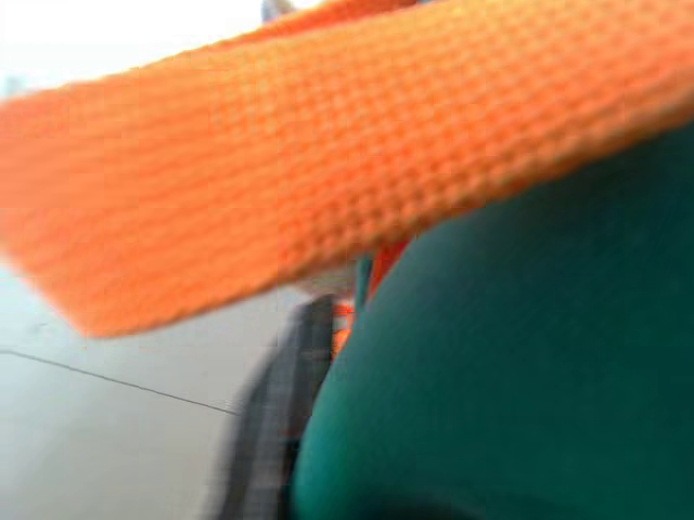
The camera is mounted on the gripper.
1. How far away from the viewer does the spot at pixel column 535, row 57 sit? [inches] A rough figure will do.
2 inches
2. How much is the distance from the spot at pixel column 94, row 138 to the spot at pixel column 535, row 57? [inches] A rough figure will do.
2 inches
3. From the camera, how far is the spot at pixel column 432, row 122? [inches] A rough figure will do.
2 inches
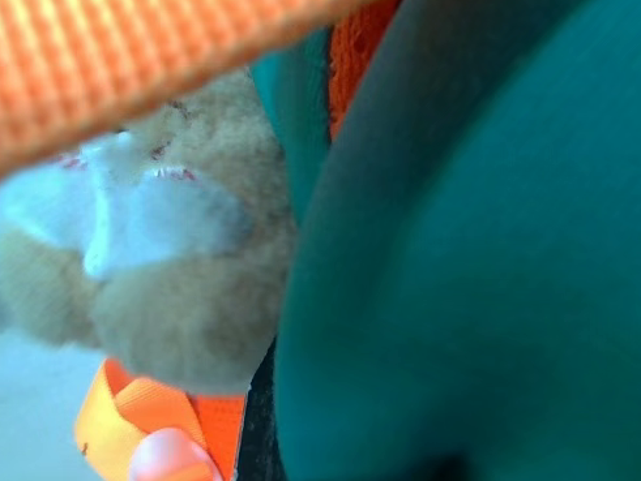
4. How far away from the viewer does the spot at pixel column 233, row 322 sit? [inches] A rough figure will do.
3 inches
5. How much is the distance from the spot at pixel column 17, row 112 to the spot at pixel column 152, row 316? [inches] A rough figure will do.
2 inches
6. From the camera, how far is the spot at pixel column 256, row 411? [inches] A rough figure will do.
3 inches
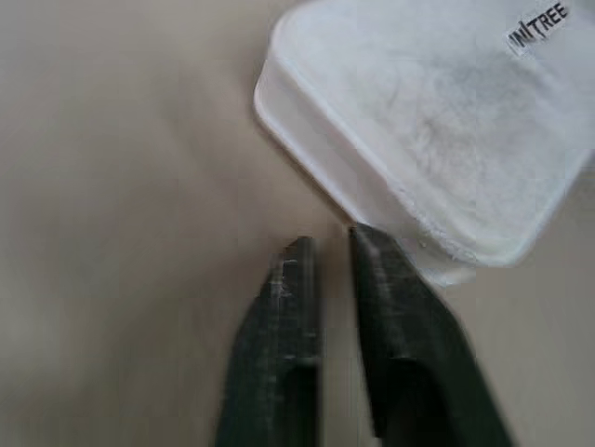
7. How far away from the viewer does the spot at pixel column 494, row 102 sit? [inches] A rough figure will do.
4 inches
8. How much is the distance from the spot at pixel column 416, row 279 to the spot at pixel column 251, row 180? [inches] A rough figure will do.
2 inches
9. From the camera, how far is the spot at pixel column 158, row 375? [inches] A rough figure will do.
3 inches
